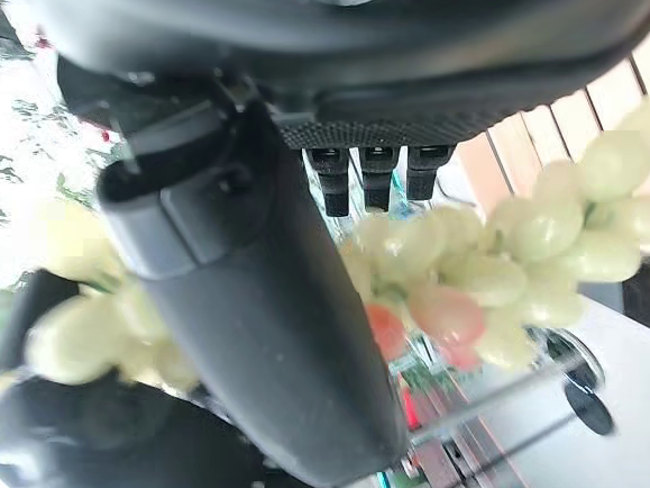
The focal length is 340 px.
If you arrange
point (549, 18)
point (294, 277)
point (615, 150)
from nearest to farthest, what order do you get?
point (549, 18)
point (294, 277)
point (615, 150)

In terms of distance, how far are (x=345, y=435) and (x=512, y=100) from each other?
8.1 cm

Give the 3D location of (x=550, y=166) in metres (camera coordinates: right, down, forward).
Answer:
(0.078, -0.027, 0.116)

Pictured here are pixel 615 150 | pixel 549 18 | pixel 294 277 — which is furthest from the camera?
pixel 615 150

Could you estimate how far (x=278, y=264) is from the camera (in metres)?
0.061

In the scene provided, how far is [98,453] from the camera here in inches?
3.97

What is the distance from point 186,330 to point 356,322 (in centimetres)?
3.8

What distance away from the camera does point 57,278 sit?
129 mm

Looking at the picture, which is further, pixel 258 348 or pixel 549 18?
pixel 258 348

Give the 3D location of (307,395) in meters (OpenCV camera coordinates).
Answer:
(-0.004, 0.033, 0.074)

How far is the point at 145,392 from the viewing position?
0.112m

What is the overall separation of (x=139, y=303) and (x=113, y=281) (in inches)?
0.78

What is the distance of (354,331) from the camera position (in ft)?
0.262

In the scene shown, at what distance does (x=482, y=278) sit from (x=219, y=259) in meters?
0.086

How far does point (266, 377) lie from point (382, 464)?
0.052 metres

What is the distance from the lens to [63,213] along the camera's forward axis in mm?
116

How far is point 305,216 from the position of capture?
0.066m

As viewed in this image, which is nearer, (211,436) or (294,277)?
(294,277)

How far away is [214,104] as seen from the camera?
0.051 m

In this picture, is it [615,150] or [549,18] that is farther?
[615,150]

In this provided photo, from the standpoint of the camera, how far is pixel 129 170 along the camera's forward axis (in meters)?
0.053

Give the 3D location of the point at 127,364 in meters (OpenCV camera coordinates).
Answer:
(-0.064, 0.039, 0.111)

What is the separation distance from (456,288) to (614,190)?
0.184 feet
